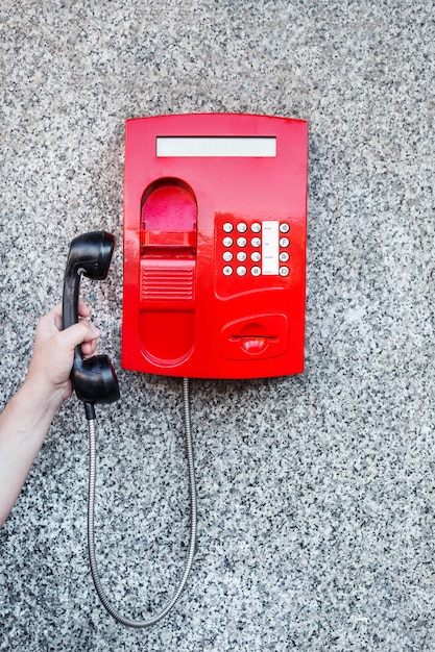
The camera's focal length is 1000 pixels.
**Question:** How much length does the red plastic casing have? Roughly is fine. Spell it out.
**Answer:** Thirty-two centimetres.

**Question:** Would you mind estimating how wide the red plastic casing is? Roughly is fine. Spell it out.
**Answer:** Twenty-two centimetres.

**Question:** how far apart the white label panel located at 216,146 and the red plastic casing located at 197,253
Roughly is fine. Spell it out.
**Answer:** Thirteen centimetres.

